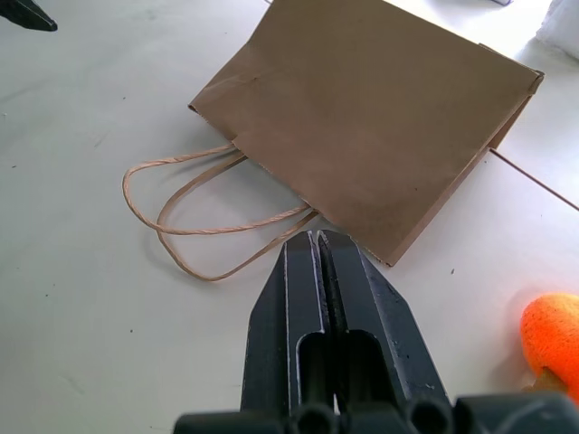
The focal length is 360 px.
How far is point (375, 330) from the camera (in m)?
0.062
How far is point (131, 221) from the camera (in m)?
0.247
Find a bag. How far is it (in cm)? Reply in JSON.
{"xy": [380, 117], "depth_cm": 24.5}
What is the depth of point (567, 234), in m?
0.246
